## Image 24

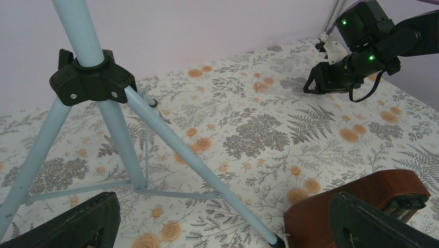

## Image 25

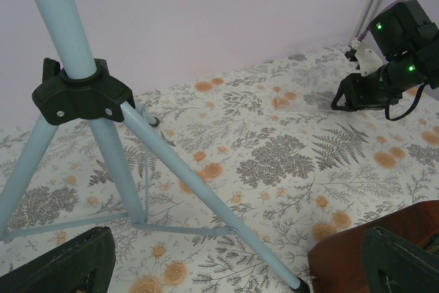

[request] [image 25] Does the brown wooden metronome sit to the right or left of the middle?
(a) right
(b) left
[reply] a
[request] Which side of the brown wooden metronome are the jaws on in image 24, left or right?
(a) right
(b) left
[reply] b
